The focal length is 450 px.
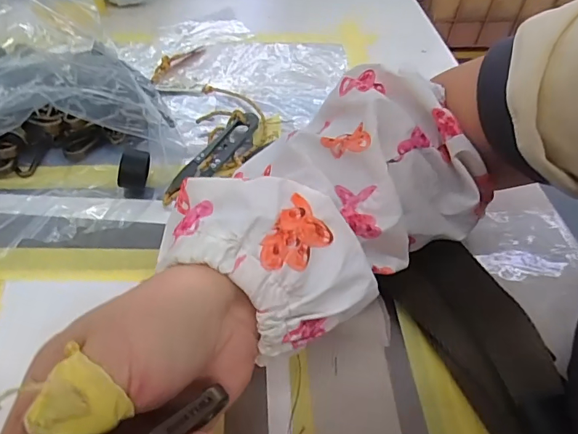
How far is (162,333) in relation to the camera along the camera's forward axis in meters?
0.151

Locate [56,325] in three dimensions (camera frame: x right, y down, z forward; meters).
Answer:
(-0.133, 0.062, 0.248)

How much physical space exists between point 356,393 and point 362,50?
16.83 inches

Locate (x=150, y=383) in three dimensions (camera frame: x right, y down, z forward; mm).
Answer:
(-45, 54, 144)

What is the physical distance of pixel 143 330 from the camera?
0.148 m

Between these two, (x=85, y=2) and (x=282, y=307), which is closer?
(x=282, y=307)

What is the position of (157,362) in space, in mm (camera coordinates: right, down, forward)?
(-44, 48, 147)

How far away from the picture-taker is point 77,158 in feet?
1.113

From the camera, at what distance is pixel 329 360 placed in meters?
0.243

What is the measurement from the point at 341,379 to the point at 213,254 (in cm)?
11.1

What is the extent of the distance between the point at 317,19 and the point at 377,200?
529 millimetres

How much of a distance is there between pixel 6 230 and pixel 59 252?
4.5cm

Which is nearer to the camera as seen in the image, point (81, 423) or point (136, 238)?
point (81, 423)

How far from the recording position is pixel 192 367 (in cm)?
15.3

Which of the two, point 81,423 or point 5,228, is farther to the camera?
point 5,228

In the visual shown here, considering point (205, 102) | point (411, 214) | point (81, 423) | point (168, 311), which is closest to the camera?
point (81, 423)

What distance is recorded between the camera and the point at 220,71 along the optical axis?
0.458 m

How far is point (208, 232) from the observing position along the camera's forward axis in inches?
7.04

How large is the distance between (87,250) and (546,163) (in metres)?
0.264

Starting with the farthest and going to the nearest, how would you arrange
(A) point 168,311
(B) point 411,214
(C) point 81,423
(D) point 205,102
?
(D) point 205,102
(B) point 411,214
(A) point 168,311
(C) point 81,423

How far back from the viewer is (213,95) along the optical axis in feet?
1.364

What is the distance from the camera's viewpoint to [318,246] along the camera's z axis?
0.598 feet
